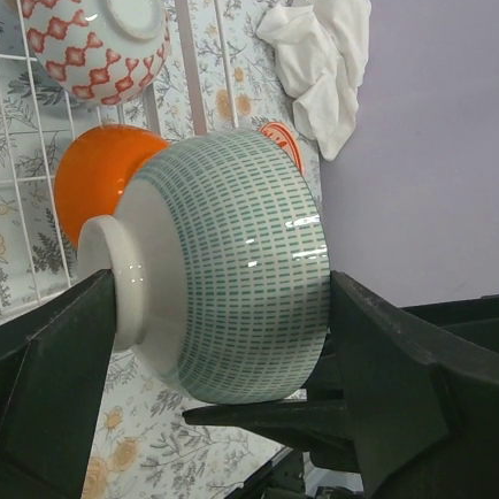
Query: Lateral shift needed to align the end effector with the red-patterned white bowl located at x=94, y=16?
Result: Left by 0.088 metres.
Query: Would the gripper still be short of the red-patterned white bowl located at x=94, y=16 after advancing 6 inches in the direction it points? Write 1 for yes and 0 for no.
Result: 1
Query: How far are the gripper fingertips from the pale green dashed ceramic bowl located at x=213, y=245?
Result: ~0.018 metres.
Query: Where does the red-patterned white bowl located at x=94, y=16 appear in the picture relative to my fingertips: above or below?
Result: Above.
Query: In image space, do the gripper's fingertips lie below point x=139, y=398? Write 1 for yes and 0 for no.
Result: 0.
